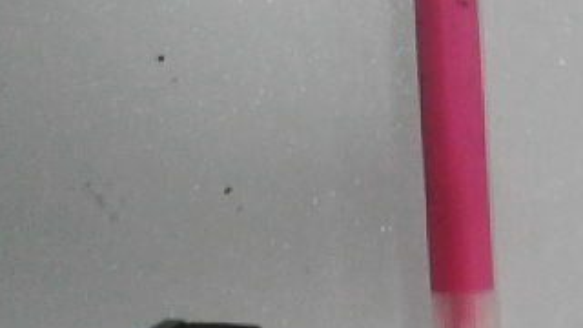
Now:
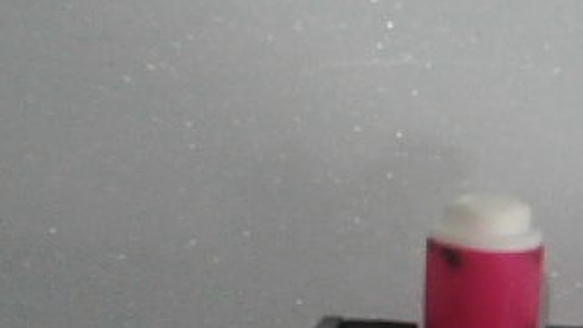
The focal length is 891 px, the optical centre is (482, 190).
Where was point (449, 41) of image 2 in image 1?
out of view
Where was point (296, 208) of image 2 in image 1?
out of view
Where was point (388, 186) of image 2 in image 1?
out of view
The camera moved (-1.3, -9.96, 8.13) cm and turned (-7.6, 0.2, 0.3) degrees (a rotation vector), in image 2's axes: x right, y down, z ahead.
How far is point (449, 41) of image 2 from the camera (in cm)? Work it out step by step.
In image 1: out of view, so can't triangulate
Estimated depth ≈ 13.7 cm
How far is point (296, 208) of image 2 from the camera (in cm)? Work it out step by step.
In image 1: out of view, so can't triangulate
Estimated depth ≈ 13.9 cm
